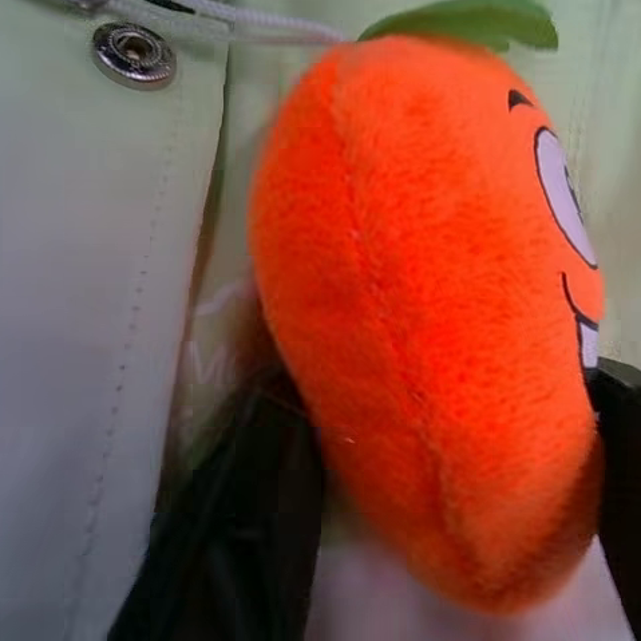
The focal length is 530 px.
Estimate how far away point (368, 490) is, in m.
0.073
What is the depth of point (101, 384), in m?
0.069
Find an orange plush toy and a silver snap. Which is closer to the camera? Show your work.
Orange plush toy: at (428, 276), depth ≈ 6.7 cm
Silver snap: at (129, 52), depth ≈ 8.9 cm
Comparison: 6.7 < 8.9
Closer to the camera: orange plush toy
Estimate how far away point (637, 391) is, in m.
0.074
